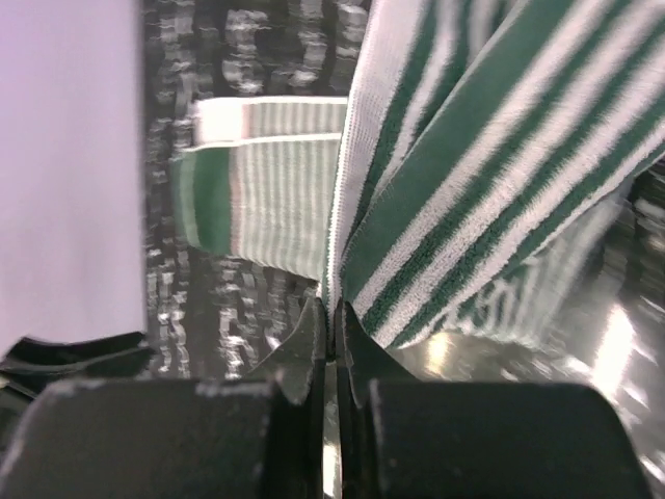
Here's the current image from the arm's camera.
Q: Compared with the spot at pixel column 201, row 109, is the spot at pixel column 123, row 277 closer to the camera?
A: Yes B: No
A: B
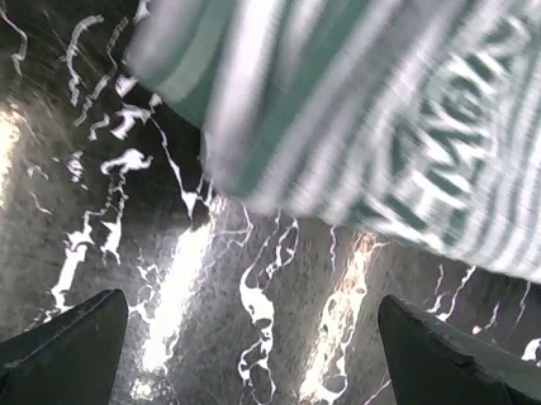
Q: Compared with the spot at pixel column 23, row 110, is the spot at pixel column 489, row 266 closer to the camera?
A: Yes B: No
A: B
